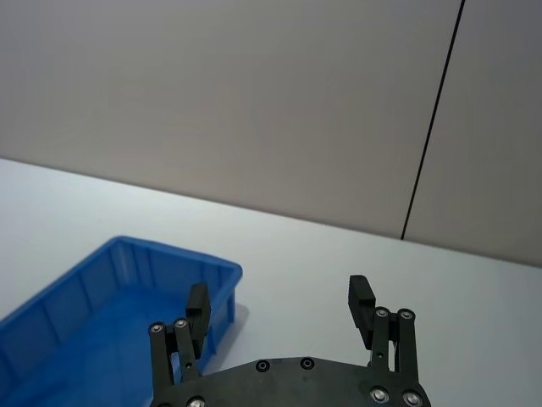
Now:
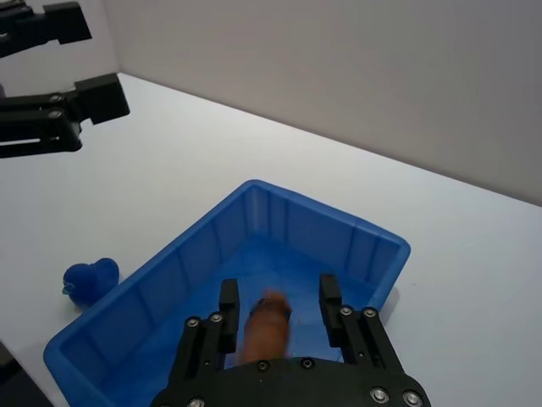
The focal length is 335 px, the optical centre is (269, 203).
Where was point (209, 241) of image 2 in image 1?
[76, 293]
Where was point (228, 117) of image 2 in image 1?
[106, 190]
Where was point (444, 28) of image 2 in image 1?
[263, 110]
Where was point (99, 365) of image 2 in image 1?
out of view
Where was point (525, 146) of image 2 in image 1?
[336, 188]
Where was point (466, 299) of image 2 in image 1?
[300, 307]
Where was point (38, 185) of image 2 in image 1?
out of view
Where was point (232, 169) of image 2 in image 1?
[108, 234]
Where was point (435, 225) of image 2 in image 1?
[281, 256]
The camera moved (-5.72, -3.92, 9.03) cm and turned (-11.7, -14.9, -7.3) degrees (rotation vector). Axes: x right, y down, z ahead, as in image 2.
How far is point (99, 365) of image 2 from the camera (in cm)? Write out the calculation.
Same point in image 1: out of view, so can't triangulate
Depth by eye ≈ 25.9 cm
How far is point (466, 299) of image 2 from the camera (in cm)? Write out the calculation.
Same point in image 1: (300, 307)
Lens distortion: small
With the camera's turn undone = (300, 307) rotated by (11.7, 14.9, 7.3) degrees = (379, 248)
Disparity in x = 379 − 466 = -87 px
Pixels from centre = 379 − 269 = 110 px
Depth = (focal length × move right − pixels from centre × move ahead) ÷ disparity = (335 × (-5.72) − 110 × 9.03) ÷ (-87) = (-1916.2 − 993.3) ÷ (-87) = -2909.5 ÷ (-87) = 33.4 cm
